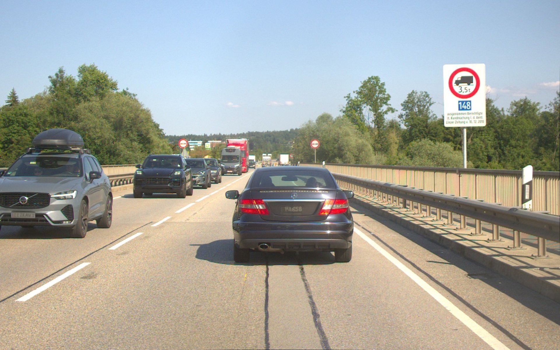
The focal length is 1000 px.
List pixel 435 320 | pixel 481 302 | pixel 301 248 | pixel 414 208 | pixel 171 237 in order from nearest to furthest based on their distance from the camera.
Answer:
pixel 435 320
pixel 481 302
pixel 301 248
pixel 171 237
pixel 414 208

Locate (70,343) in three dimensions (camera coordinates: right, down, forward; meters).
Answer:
(-1.73, 1.42, 8.32)

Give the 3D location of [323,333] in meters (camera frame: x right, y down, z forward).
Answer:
(0.40, 1.44, 8.95)

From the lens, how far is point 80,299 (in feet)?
35.7

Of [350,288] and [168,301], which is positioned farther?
[350,288]

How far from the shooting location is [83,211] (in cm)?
1845

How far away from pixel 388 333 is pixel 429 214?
591 inches

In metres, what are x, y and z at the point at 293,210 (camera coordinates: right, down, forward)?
(0.20, 0.50, 12.93)

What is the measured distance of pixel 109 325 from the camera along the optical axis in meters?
9.21

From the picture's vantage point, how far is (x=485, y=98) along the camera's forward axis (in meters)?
24.3

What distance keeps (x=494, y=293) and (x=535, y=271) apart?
1245 millimetres

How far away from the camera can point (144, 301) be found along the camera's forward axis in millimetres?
10839

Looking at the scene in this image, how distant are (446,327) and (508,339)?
0.81 meters

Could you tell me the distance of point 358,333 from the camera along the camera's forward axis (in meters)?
8.82

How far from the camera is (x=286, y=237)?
13.0m

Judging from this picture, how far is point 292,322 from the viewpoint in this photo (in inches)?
374

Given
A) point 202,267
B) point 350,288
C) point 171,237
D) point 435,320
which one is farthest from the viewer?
point 171,237

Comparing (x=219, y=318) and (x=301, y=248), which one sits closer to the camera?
(x=219, y=318)

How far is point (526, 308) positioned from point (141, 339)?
4.19 metres

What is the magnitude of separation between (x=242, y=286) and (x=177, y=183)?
1033 inches

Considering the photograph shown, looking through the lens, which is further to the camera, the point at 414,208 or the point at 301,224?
the point at 414,208

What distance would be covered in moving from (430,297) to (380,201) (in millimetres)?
21454

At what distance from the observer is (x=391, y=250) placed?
16.9 meters
